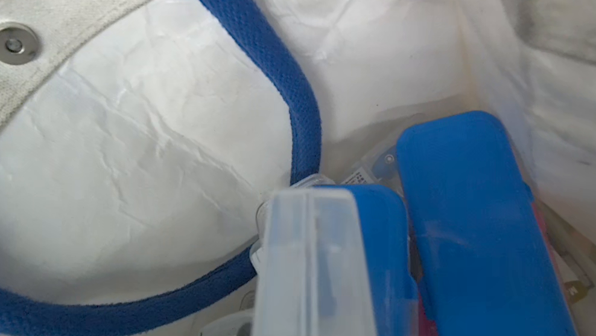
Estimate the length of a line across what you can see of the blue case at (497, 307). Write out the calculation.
Actual span ≈ 4.7 cm
Edge pixels: (437, 325), (561, 289)
Span in the image = √((561 - 437)² + (325 - 289)²) = 129 px
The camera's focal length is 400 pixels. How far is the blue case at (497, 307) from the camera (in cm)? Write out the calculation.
Distance from the camera = focal length × actual span / span in the image = 400 × 4.7 / 129 = 14.6 cm
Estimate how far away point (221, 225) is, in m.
0.228
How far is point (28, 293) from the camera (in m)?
0.156
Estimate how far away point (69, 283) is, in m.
0.169
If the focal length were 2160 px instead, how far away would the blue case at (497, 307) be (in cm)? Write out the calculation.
Distance from the camera = focal length × actual span / span in the image = 2160 × 4.7 / 129 = 78.7 cm
